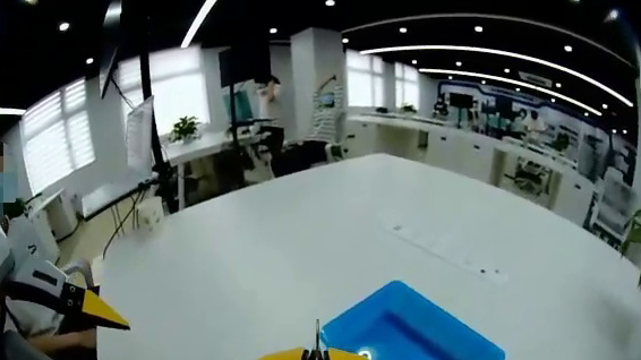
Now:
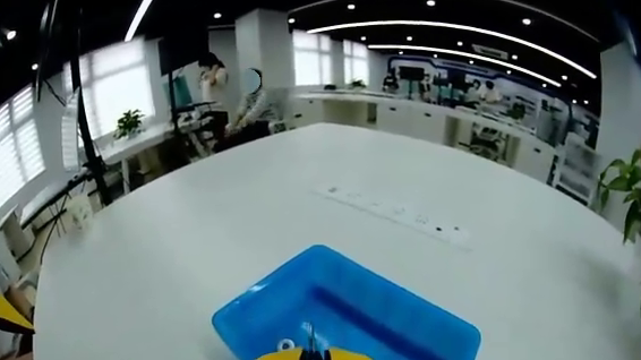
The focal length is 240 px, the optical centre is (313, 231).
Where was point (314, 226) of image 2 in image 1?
[382, 260]
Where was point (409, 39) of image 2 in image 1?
[458, 64]
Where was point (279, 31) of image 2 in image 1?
[333, 50]
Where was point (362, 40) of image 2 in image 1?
[414, 63]
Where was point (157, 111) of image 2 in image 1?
[213, 119]
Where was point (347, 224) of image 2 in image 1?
[409, 261]
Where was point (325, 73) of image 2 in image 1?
[377, 95]
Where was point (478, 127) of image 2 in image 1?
[523, 160]
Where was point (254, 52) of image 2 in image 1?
[309, 71]
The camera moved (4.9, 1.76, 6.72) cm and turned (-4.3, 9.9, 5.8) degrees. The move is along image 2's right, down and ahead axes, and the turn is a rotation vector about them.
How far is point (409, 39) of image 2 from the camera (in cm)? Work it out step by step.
In image 1: (458, 64)
Lens distortion: too large to triangulate
Estimated depth ≈ 381.9 cm
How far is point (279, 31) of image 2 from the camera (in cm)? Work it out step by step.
In image 1: (333, 50)
Lens distortion: too large to triangulate
Estimated depth ≈ 297.6 cm
